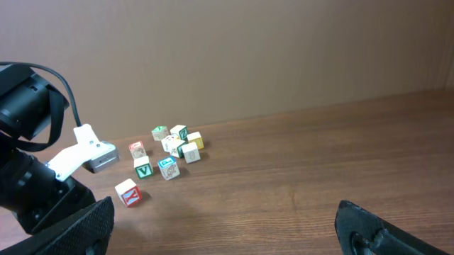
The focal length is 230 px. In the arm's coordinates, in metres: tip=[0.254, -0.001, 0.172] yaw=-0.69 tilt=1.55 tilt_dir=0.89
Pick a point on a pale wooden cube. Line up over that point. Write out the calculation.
Pale wooden cube: pixel (189, 148)
Spot straight below the gripper: below the picture
Error right in the picture ≈ -0.105 m
Error up in the picture ≈ 0.340 m
Picture right, in the arm's axes = (cos(yaw), sin(yaw)) = (cos(-0.69), sin(-0.69)) = (0.771, -0.637)
Picture up, in the arm's axes = (-sin(yaw), cos(yaw)) = (0.637, 0.771)
Move = error right × picture right + error up × picture up = -0.105 × (0.771, -0.637) + 0.340 × (0.637, 0.771) = (0.136, 0.329) m
New position = tip + move = (0.254, -0.001) + (0.136, 0.329) = (0.390, 0.328) m
Distance to move = √(0.136² + 0.329²) = 0.356 m
Lined up already (within 0.02 m)? 0.356 ≥ 0.02, so no
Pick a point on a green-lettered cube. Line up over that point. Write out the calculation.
Green-lettered cube: pixel (142, 165)
Spot straight below the gripper: below the picture
Error right in the picture ≈ -0.196 m
Error up in the picture ≈ 0.304 m
Picture right, in the arm's axes = (cos(yaw), sin(yaw)) = (cos(-0.69), sin(-0.69)) = (0.771, -0.637)
Picture up, in the arm's axes = (-sin(yaw), cos(yaw)) = (0.637, 0.771)
Move = error right × picture right + error up × picture up = -0.196 × (0.771, -0.637) + 0.304 × (0.637, 0.771) = (0.043, 0.359) m
New position = tip + move = (0.254, -0.001) + (0.043, 0.359) = (0.297, 0.358) m
Distance to move = √(0.043² + 0.359²) = 0.362 m
Lined up already (within 0.02 m)? 0.362 ≥ 0.02, so no
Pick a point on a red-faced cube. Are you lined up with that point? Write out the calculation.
Red-faced cube: pixel (126, 188)
Spot straight below the gripper: below the picture
Error right in the picture ≈ -0.197 m
Error up in the picture ≈ 0.228 m
Picture right, in the arm's axes = (cos(yaw), sin(yaw)) = (cos(-0.69), sin(-0.69)) = (0.771, -0.637)
Picture up, in the arm's axes = (-sin(yaw), cos(yaw)) = (0.637, 0.771)
Move = error right × picture right + error up × picture up = -0.197 × (0.771, -0.637) + 0.228 × (0.637, 0.771) = (-0.007, 0.301) m
New position = tip + move = (0.254, -0.001) + (-0.007, 0.301) = (0.247, 0.300) m
Distance to move = √((-0.007)² + 0.301²) = 0.301 m
Lined up (within 0.02 m)? 0.301 ≥ 0.02, so no
